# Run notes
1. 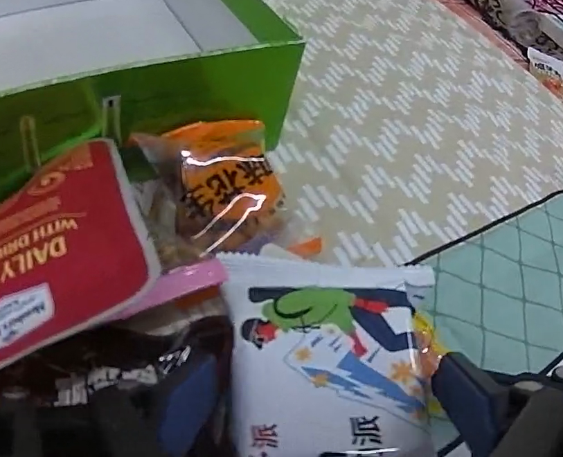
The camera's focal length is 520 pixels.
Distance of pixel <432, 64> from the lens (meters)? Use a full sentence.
By my estimate, pixel <432, 64> is 0.393 metres from the camera.
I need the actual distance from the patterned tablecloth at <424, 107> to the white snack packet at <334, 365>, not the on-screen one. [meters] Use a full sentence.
The distance of the patterned tablecloth at <424, 107> from the white snack packet at <334, 365> is about 0.244 metres.
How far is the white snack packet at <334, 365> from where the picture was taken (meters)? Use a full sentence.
The white snack packet at <334, 365> is at a depth of 0.157 metres.
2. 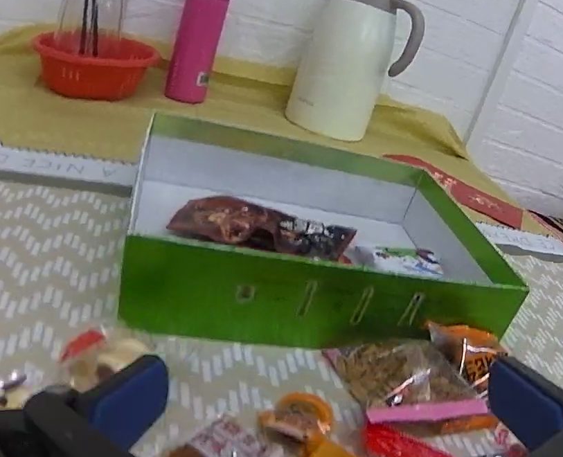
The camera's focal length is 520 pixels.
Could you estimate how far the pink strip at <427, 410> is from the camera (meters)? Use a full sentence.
The scene depth at the pink strip at <427, 410> is 0.268 metres.
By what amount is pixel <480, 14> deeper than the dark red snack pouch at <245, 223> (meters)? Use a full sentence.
The extra depth of pixel <480, 14> over the dark red snack pouch at <245, 223> is 0.430 metres.
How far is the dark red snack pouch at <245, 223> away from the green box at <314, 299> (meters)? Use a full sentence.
The real-world distance between the dark red snack pouch at <245, 223> and the green box at <314, 299> is approximately 0.114 metres.
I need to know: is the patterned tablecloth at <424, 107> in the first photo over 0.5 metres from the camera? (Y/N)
N
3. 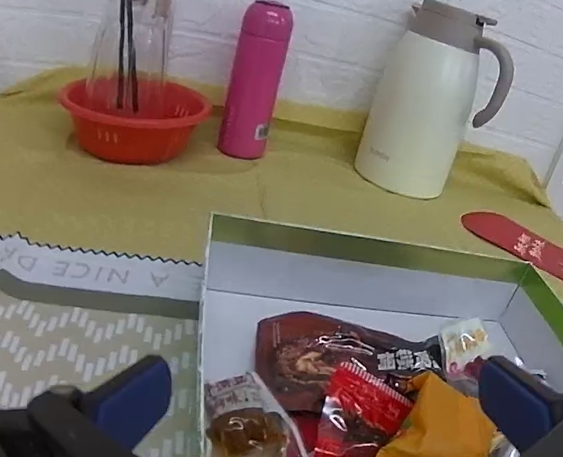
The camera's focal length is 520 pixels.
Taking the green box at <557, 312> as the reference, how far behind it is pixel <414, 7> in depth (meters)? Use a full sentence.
Compared with the green box at <557, 312>, pixel <414, 7> is farther from the lens by 0.269 metres.
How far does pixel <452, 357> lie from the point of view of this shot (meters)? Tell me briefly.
Measured from the camera, pixel <452, 357> is 0.342 metres away.
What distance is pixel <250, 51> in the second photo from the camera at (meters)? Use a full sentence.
The distance between the lens and pixel <250, 51> in the second photo is 0.805 metres.
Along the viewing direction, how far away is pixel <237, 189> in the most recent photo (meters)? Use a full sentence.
From the lens, pixel <237, 189> in the most recent photo is about 0.575 metres away.
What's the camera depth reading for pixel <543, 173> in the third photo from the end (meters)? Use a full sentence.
The scene depth at pixel <543, 173> in the third photo from the end is 0.330 metres.
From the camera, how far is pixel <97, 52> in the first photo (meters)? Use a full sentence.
Looking through the camera, pixel <97, 52> in the first photo is about 0.313 metres away.
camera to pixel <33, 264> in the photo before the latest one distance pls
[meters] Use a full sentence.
Pixel <33, 264> in the photo before the latest one sits 0.328 metres from the camera.
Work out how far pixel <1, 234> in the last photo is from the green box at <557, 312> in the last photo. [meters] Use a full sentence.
The distance of pixel <1, 234> in the last photo from the green box at <557, 312> in the last photo is about 0.470 metres.
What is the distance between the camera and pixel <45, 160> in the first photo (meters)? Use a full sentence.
The camera is separated from pixel <45, 160> in the first photo by 0.205 metres.
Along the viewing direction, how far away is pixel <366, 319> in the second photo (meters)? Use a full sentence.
In camera coordinates, pixel <366, 319> in the second photo has a depth of 0.328 metres.
